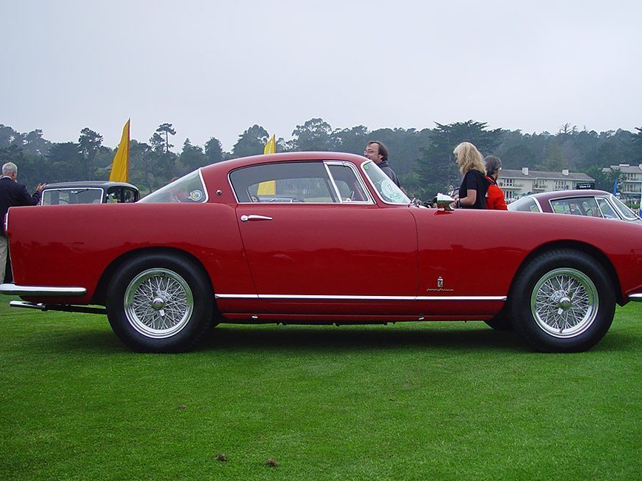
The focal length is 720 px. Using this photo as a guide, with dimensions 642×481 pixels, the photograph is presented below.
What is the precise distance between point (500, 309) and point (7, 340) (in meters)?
3.99

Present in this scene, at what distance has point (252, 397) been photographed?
4068 mm

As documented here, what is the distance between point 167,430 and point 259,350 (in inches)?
81.5

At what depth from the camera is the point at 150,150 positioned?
69.9m

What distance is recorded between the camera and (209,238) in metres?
5.33

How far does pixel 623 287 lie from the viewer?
548cm

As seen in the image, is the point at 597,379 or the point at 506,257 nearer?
the point at 597,379

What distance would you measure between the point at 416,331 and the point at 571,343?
150 cm

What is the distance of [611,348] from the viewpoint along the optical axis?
5458 mm

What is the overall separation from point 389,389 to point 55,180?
68005 mm

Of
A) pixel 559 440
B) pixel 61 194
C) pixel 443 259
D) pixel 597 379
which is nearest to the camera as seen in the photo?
pixel 559 440

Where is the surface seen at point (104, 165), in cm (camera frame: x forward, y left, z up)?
(7772, 2326, 809)

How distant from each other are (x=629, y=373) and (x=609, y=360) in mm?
440

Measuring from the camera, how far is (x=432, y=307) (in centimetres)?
536

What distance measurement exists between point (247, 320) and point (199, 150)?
224 feet

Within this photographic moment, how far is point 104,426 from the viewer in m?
3.53

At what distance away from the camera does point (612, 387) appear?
4.19 m

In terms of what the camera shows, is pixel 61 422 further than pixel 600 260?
No

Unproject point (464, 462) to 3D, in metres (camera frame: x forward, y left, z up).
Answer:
(3.00, -0.60, -0.93)

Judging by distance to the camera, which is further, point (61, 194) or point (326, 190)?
point (61, 194)

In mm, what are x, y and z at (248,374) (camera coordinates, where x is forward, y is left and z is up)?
(4668, 470, -866)

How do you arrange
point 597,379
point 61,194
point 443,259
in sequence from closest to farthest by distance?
point 597,379
point 443,259
point 61,194

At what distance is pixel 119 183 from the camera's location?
14780mm
